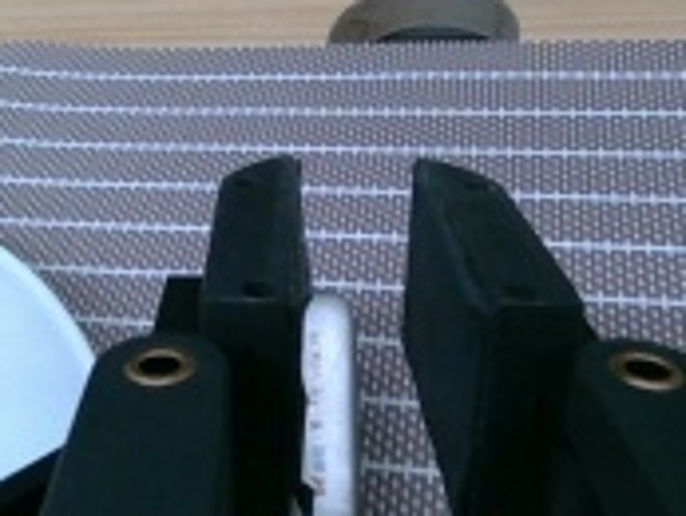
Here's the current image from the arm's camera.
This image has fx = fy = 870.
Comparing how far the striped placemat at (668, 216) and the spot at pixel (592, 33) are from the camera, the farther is the spot at pixel (592, 33).
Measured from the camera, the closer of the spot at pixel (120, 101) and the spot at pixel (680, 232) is the spot at pixel (680, 232).
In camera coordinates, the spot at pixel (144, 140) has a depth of 21.7 cm.
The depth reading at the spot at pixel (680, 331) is 16.7 cm.
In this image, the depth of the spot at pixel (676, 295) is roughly 17.2 cm.
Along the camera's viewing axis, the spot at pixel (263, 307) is 7.6 cm out.
